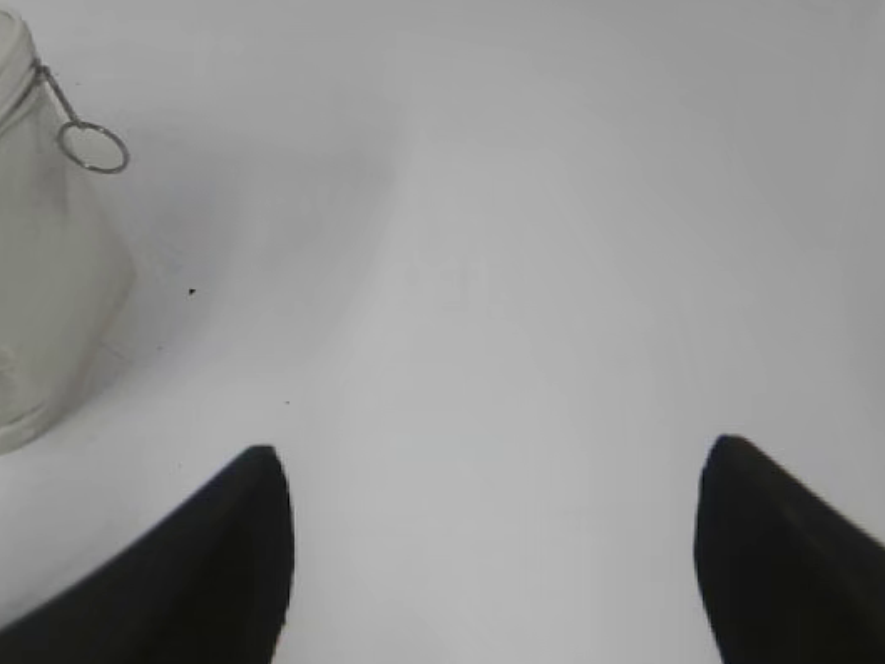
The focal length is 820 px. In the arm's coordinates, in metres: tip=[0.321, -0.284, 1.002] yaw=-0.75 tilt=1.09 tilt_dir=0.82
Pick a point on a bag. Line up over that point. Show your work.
Bag: pixel (27, 251)
Going straight down, the gripper lands: below the image
Gap right in the image ~ -0.181 m
Gap up in the image ~ 0.177 m
Image right, in the arm's axes = (cos(yaw), sin(yaw)) = (cos(-0.75), sin(-0.75)) = (0.732, -0.682)
Image up, in the arm's axes = (-sin(yaw), cos(yaw)) = (0.682, 0.732)
Move = gap right * image right + gap up * image up = -0.181 * (0.732, -0.682) + 0.177 * (0.682, 0.732) = (-0.012, 0.253) m
Target = tip + move = (0.321, -0.284) + (-0.012, 0.253) = (0.309, -0.031) m
Distance to move = sqrt((-0.012)**2 + 0.253**2) = 0.253 m
Lined up already (within 0.02 m)? 0.253 >= 0.02, so no
